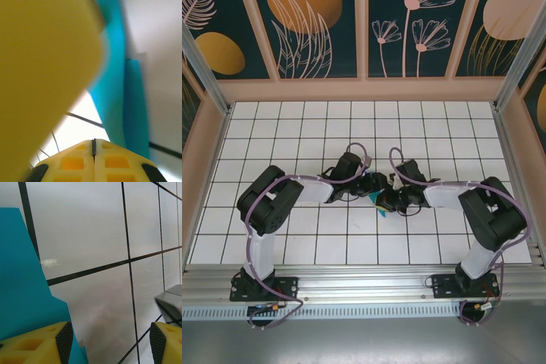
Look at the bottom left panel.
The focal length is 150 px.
Question: The gripper should point straight at the paper at <15, 281>. How far must it move in each in-plane direction in centimeters?
Answer: left by 5.0cm, then up by 3.5cm

